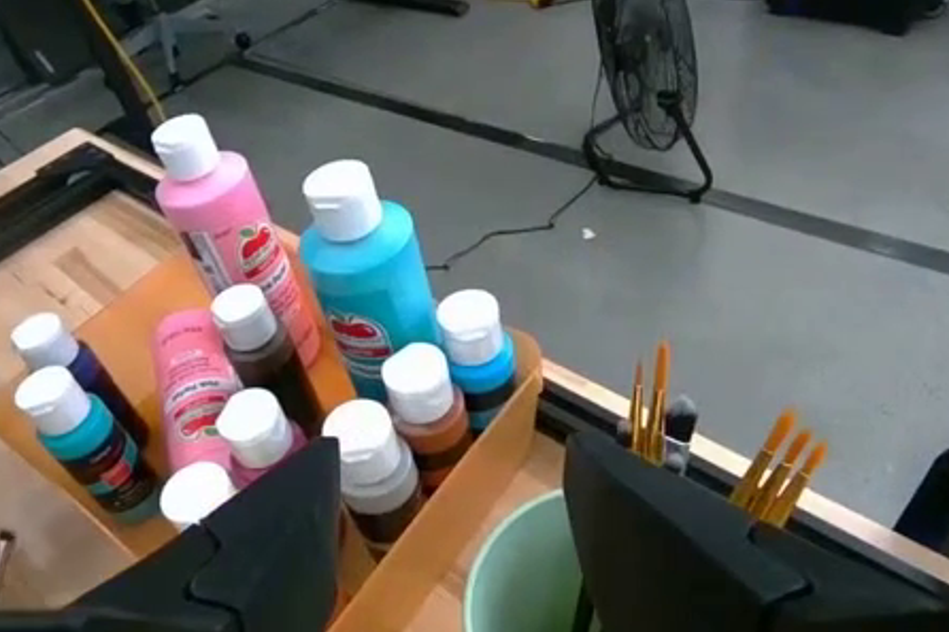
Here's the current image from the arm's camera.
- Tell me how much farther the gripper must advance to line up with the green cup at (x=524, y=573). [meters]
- about 0.09 meters
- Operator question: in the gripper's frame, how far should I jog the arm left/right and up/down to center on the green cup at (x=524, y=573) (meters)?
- 0.03 meters to the right / 0.09 meters down
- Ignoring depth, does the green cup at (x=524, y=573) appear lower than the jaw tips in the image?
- yes
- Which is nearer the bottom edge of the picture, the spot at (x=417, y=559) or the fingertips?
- the spot at (x=417, y=559)
